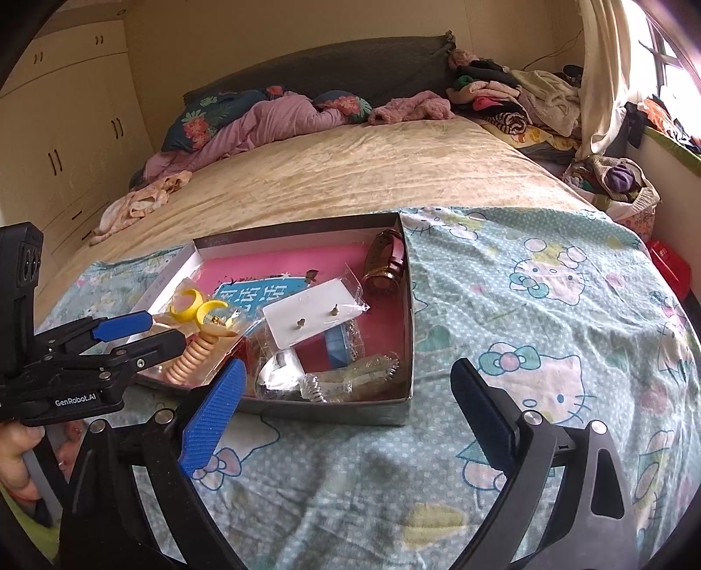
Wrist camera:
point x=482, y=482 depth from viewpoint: 4.3 in
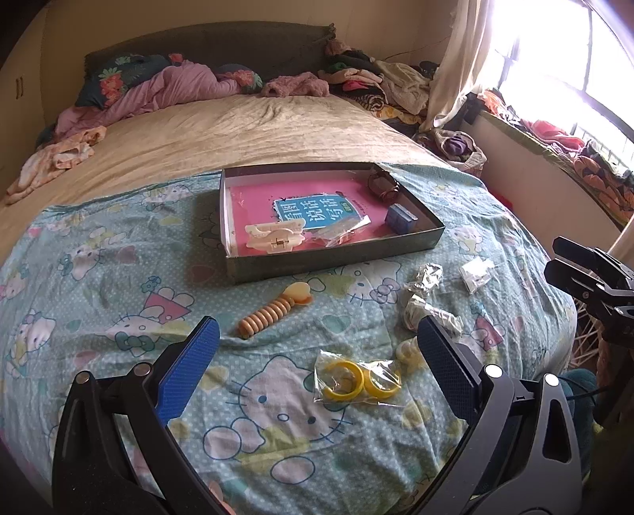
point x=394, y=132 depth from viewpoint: 34.0 in
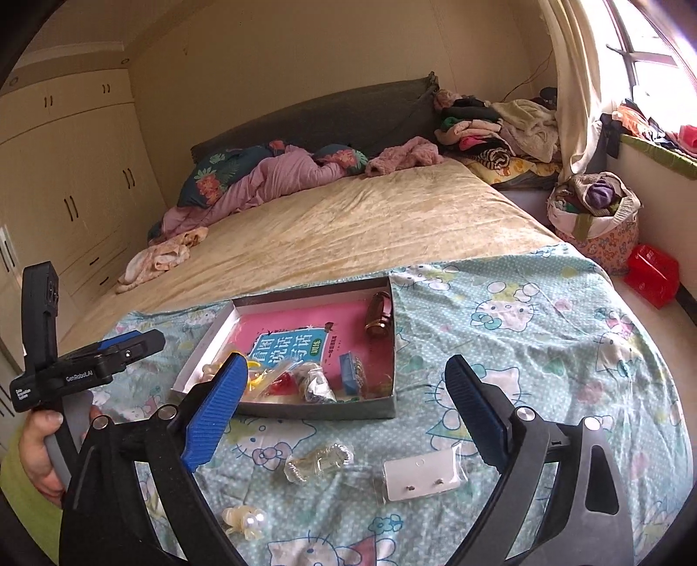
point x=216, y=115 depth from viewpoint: 75.1 in
